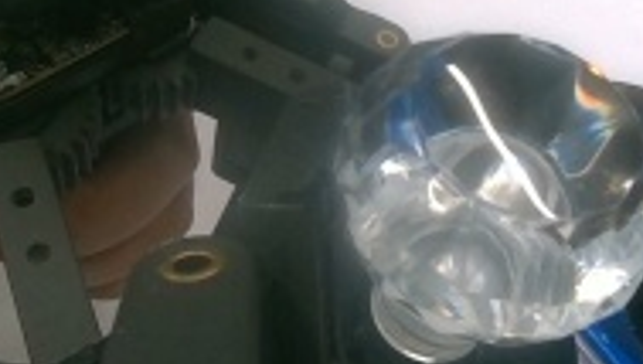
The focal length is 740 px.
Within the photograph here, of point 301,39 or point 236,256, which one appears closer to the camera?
point 236,256

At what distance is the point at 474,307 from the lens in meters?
0.078

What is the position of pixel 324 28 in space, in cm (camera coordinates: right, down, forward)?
(0.1, -3.1, 15.0)

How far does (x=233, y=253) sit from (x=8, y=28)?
0.249 ft

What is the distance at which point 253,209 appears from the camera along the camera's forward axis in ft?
0.252

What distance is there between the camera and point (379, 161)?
0.083 metres

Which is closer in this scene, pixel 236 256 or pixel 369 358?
pixel 236 256

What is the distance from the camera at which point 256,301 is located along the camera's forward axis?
69mm

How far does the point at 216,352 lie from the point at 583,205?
4.1 cm

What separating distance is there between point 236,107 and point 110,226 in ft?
0.142

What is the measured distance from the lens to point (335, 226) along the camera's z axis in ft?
0.272

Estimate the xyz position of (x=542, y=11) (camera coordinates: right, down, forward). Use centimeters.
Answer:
(12.9, -9.9, 41.3)

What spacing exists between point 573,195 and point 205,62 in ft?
0.282

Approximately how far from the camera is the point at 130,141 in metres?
0.167

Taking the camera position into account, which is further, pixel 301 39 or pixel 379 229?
pixel 301 39

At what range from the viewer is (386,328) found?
0.321 ft

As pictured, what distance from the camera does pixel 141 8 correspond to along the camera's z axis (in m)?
0.135

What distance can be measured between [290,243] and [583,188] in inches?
1.26

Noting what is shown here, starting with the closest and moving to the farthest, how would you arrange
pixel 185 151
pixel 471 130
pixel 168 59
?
1. pixel 471 130
2. pixel 168 59
3. pixel 185 151

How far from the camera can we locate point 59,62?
0.420 feet

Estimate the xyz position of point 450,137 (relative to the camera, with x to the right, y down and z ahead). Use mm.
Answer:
(15, -5, 83)

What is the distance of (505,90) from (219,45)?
0.073 meters

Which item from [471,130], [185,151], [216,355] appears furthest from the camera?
[185,151]
